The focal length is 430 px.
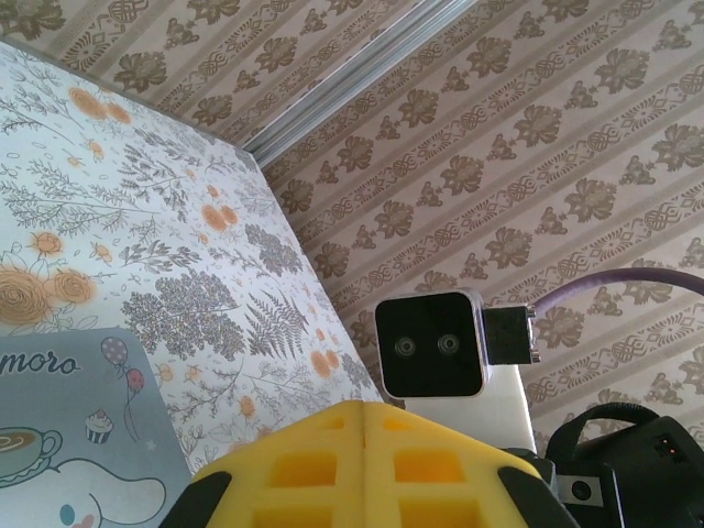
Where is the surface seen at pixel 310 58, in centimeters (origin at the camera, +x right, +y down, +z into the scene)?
(-7.3, -33.4, 69.3)

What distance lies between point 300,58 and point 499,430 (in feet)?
2.172

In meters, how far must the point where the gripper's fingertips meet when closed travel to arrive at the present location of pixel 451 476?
0.029

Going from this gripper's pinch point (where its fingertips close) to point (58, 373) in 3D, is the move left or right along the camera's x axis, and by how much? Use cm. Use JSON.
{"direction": "left", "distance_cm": 14.5}

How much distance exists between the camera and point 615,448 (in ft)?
0.672

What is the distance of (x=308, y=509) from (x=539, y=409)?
2.246 ft

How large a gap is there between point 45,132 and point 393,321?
389 millimetres

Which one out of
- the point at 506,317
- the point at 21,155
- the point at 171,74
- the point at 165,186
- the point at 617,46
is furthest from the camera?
the point at 617,46

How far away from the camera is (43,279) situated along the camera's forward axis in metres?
0.306

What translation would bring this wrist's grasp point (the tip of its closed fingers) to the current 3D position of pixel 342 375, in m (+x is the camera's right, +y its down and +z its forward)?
(-0.021, 0.125, 0.523)

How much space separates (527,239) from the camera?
665mm

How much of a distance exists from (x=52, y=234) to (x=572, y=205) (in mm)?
649

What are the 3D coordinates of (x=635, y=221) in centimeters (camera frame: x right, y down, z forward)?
(40.4, -6.2, 61.4)

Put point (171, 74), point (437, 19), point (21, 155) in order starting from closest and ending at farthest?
point (21, 155) < point (171, 74) < point (437, 19)

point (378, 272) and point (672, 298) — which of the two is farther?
point (378, 272)

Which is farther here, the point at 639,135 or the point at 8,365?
the point at 639,135

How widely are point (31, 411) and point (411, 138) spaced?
66.3 centimetres

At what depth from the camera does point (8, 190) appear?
1.055 feet

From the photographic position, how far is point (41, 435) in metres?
0.184

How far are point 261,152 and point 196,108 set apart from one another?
6.47 inches

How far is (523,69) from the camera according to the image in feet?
2.213

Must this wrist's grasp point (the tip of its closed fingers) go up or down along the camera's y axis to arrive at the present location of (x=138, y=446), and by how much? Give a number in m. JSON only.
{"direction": "down", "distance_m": 0.059}

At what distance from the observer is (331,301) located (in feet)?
2.558

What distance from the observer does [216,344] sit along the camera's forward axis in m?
0.425

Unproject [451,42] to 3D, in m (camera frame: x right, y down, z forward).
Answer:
(0.161, -0.374, 0.716)

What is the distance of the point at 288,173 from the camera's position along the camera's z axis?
0.819m

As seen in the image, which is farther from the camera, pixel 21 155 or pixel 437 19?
pixel 437 19
